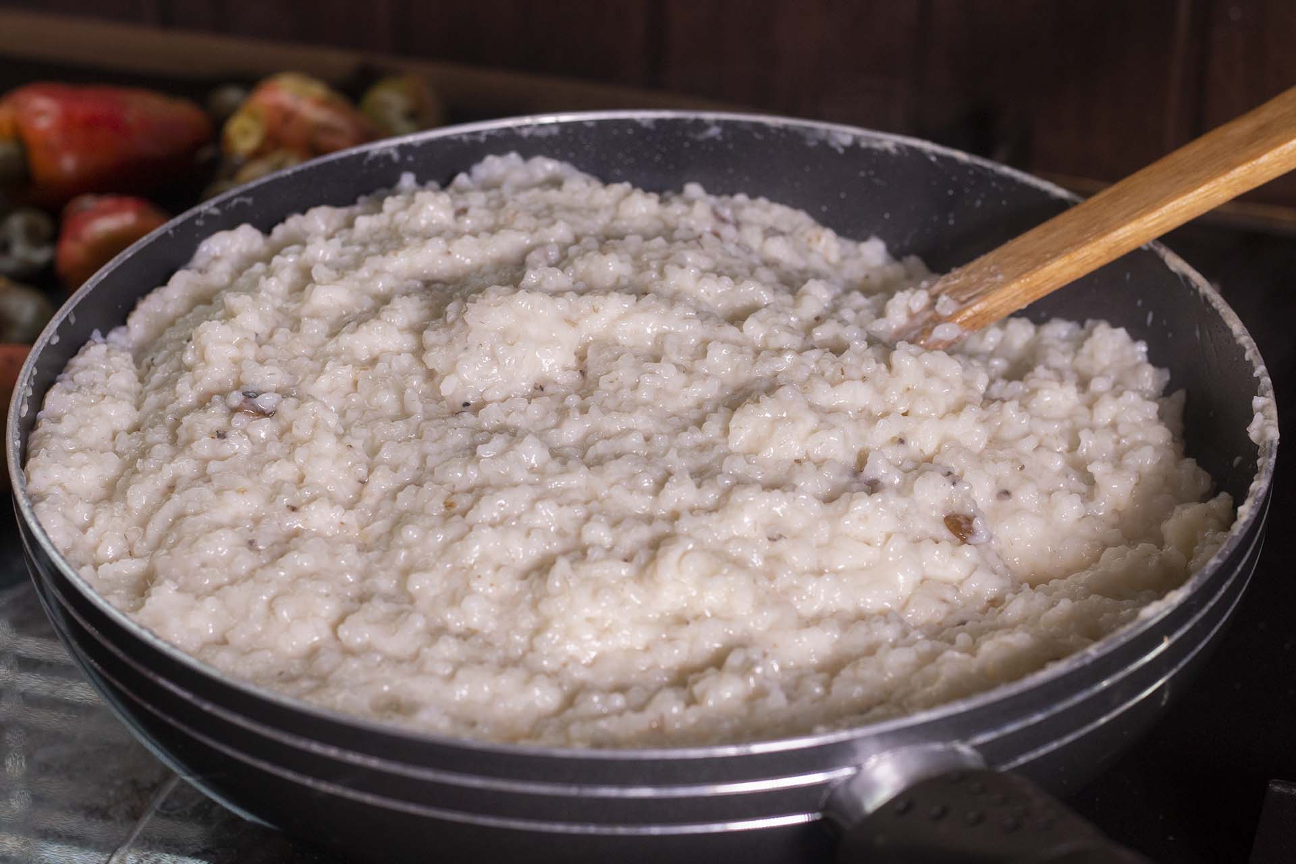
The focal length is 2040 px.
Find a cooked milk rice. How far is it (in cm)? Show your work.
Position in the image: (608, 473)
Edges: (36, 437), (1225, 509)
Span in pixels = sqrt((1225 - 36)^2 + (509 - 437)^2) = 1191 px
Real span ≈ 26.0 cm
Depth = focal length * real span / span in pixels = 2040 * 26.0 / 1191 = 44.5 cm
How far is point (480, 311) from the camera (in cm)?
46.2
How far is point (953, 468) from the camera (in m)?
0.451
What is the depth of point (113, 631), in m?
0.396
